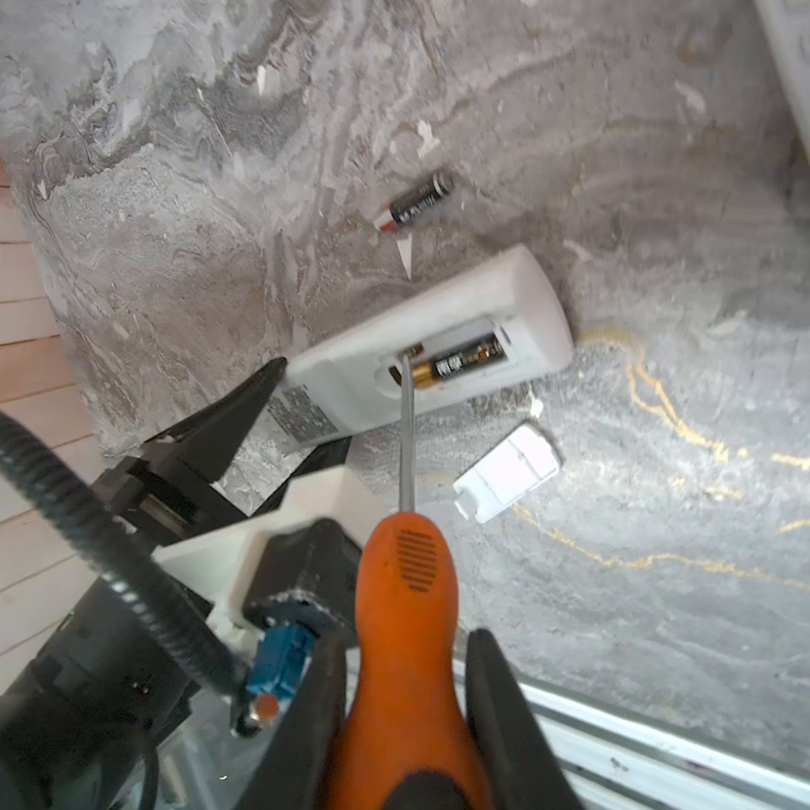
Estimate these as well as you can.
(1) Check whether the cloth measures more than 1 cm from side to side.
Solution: I'd need a view that shows the cloth, and this one doesn't.
(2) Judging by the image, how wide do you think the detached battery cover is? Tell me briefly.
Solution: In reality, the detached battery cover is 2.6 cm wide.
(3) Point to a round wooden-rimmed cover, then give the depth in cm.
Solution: The camera can't see the round wooden-rimmed cover from here.
